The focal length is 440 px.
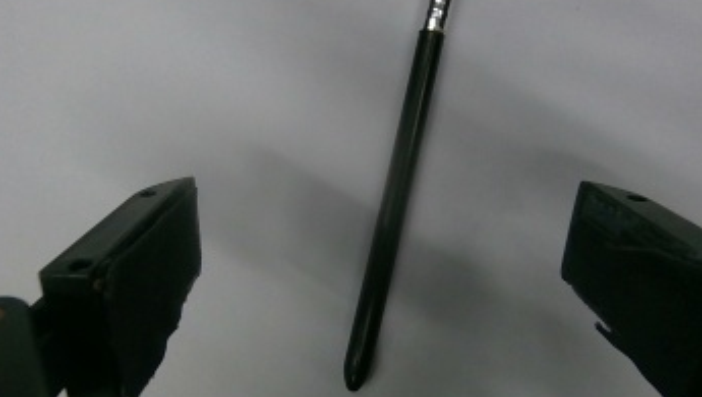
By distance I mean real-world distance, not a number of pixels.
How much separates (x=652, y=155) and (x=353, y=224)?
8.9 cm

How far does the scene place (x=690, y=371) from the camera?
6.6 centimetres

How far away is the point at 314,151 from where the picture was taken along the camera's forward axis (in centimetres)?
13.3

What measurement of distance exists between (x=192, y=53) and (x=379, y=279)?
0.091 metres

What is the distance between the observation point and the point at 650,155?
0.424 ft

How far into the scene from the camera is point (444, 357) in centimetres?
13.0

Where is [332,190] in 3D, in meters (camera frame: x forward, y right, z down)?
(0.133, -0.006, -0.003)

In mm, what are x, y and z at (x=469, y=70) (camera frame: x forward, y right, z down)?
(132, 35, -38)

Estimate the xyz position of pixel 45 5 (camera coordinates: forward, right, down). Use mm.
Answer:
(138, -100, -63)

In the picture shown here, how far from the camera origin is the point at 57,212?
13.7 centimetres

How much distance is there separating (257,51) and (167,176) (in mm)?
48

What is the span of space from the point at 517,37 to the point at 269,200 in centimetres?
8.9

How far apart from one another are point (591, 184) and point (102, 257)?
0.087 metres

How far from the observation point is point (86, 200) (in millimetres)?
136

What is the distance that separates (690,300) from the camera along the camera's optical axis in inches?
2.58

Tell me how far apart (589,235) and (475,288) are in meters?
0.048

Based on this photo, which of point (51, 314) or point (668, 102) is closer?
point (51, 314)

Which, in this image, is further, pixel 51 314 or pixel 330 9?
pixel 330 9

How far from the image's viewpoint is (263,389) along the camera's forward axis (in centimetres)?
13.2

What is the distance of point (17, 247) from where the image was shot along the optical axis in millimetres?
137
